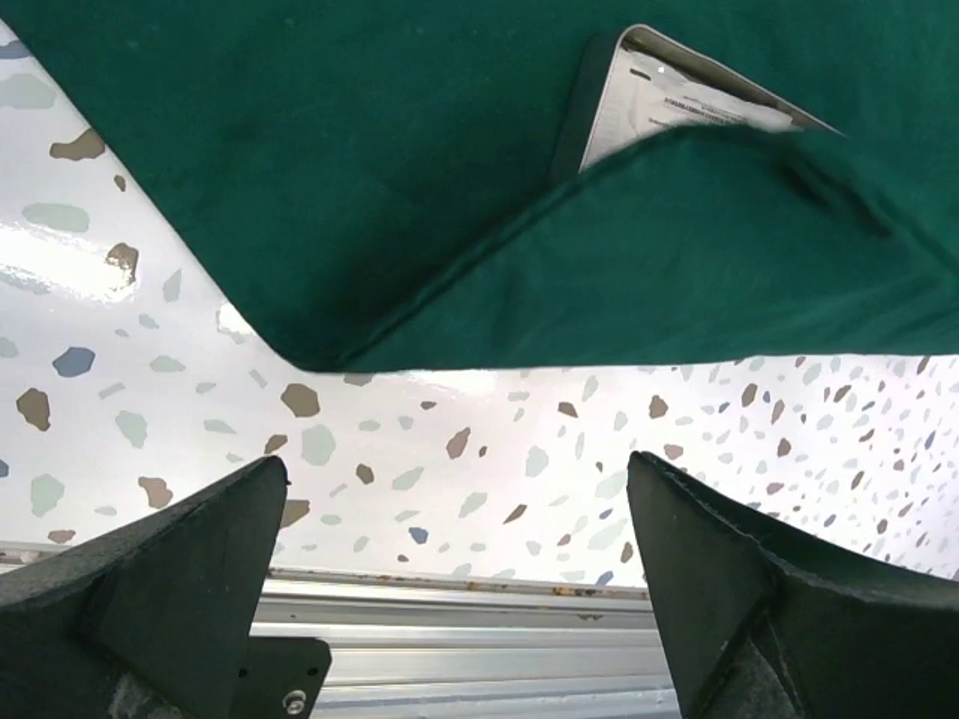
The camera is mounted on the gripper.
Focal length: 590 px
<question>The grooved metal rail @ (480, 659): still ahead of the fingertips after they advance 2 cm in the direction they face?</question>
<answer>Yep</answer>
